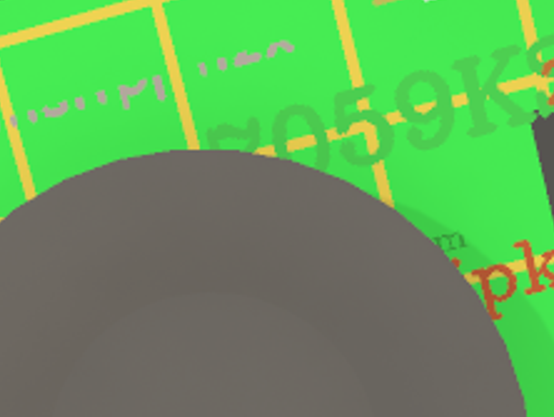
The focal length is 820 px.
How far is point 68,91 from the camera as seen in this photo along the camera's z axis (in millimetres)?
200

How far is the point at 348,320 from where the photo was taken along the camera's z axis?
188 millimetres

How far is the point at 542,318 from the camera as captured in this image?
0.194 meters

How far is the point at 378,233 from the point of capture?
0.178 meters
